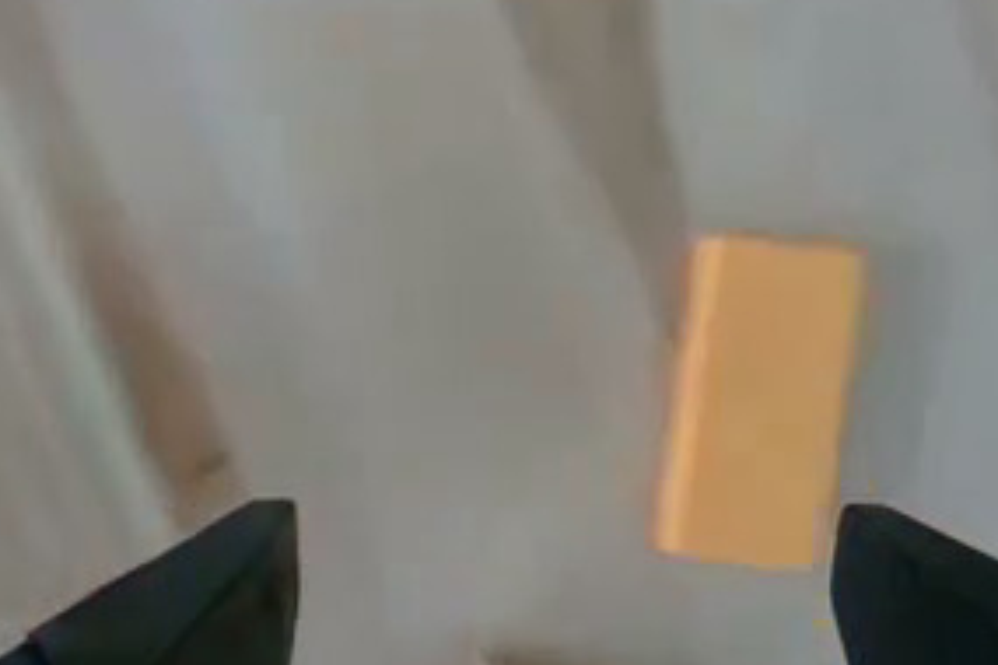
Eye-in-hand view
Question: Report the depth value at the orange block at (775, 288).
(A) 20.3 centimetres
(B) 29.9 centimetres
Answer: A

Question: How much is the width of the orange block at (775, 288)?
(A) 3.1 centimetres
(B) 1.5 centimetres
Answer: A

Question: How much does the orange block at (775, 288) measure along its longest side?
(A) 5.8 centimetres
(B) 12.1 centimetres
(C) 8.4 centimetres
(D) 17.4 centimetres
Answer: A

